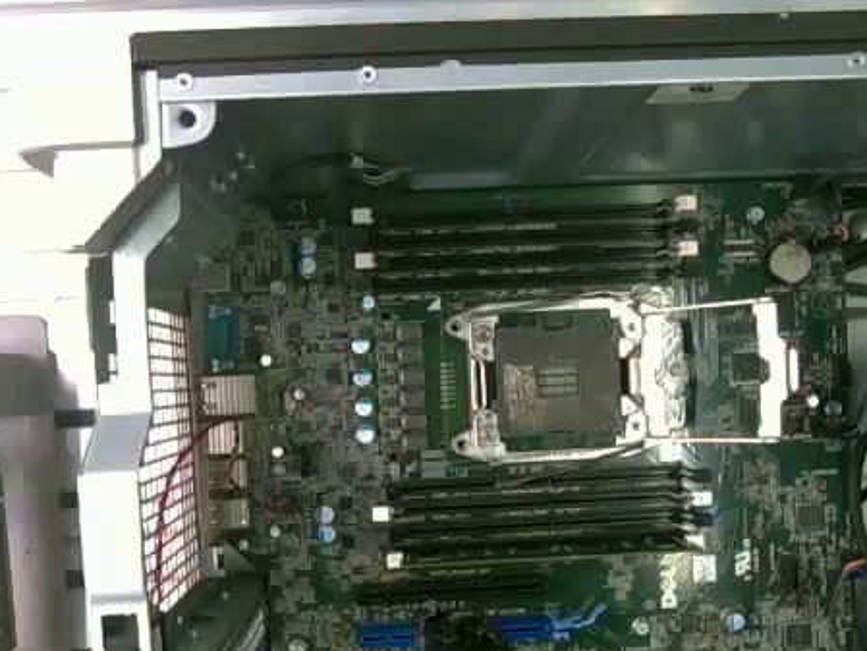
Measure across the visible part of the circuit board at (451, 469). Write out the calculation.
True size ≈ 30.0 cm
Opposite edges: (209, 469), (840, 469)
Apparent size = 840 - 209 = 631 px
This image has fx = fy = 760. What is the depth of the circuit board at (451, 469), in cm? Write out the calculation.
Distance = focal length · true size / apparent size = 760 · 30.0 / 631 = 36.1 cm
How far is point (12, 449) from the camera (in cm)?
36.8
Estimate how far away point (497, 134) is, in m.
0.271
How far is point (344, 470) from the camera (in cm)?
35.9
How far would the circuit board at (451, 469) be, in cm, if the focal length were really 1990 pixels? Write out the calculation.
Distance = focal length · true size / apparent size = 1990 · 30.0 / 631 = 94.6 cm
